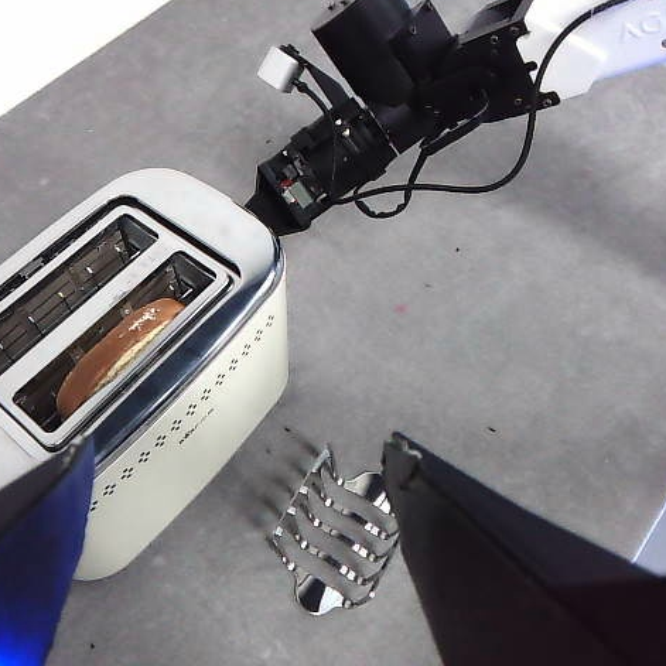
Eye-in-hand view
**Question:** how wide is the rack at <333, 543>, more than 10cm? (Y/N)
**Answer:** N.

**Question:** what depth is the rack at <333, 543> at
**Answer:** It's about 486mm away.

